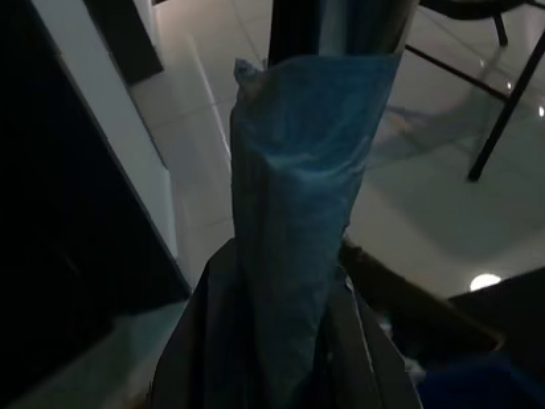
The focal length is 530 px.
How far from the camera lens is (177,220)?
1.25 metres

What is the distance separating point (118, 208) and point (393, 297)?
0.50 meters

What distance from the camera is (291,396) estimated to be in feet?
0.24

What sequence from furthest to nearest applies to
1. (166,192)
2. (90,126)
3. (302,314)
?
1. (166,192)
2. (90,126)
3. (302,314)

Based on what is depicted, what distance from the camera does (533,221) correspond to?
1.06 m

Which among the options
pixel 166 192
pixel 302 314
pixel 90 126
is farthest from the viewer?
pixel 166 192

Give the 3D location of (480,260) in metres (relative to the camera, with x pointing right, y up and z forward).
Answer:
(0.390, -0.105, 1.023)

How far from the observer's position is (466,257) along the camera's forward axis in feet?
3.40

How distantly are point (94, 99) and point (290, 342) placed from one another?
0.90 meters

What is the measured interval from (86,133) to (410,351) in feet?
2.05

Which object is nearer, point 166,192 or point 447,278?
point 447,278

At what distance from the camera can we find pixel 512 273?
3.243 ft

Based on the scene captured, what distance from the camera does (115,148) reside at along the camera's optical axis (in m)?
0.92

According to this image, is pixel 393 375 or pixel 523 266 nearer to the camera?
pixel 393 375

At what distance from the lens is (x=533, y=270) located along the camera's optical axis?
976mm

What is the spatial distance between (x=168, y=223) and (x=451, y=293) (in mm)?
590

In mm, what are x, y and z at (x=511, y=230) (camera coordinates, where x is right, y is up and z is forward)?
(460, -51, 1055)

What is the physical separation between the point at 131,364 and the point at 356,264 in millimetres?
493

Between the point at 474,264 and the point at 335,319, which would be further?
the point at 474,264

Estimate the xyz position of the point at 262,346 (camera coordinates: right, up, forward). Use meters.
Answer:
(-0.001, -0.019, 0.071)

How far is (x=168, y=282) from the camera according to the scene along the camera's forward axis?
3.575 feet

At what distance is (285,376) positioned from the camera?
0.237ft
